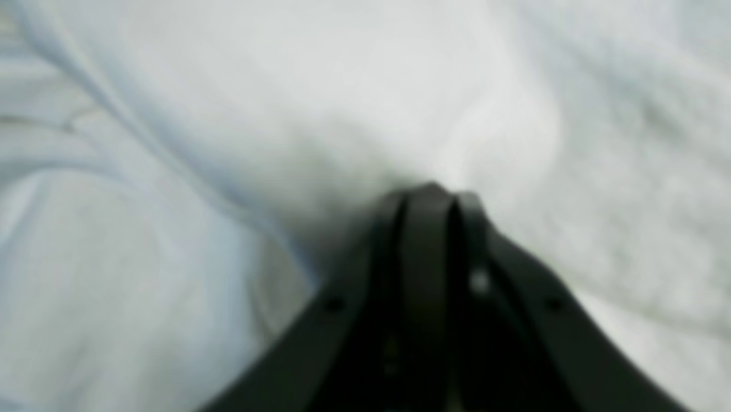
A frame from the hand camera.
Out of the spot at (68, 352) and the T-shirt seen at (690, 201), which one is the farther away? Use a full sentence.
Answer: Comparing how far the spot at (68, 352) and the T-shirt seen at (690, 201) are from the camera, the farther is the spot at (68, 352).
